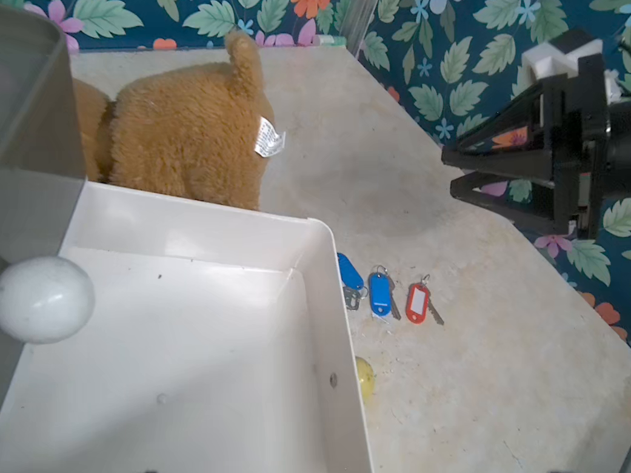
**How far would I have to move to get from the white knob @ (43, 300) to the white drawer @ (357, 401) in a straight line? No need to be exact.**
Roughly 15 centimeters.

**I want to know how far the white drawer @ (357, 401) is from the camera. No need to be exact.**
Roughly 22 centimeters.

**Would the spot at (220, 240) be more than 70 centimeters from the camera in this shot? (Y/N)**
N.

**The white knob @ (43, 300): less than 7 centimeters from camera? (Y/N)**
N.

